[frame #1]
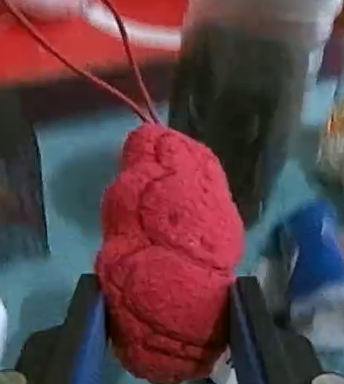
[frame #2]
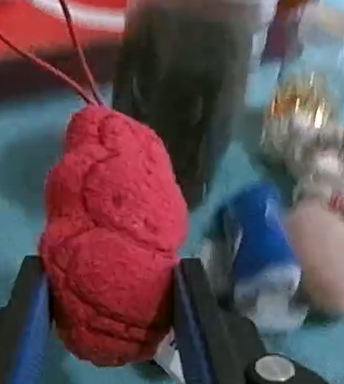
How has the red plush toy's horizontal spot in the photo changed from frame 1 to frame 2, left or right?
Left

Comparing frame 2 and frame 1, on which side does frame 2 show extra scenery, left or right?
Right

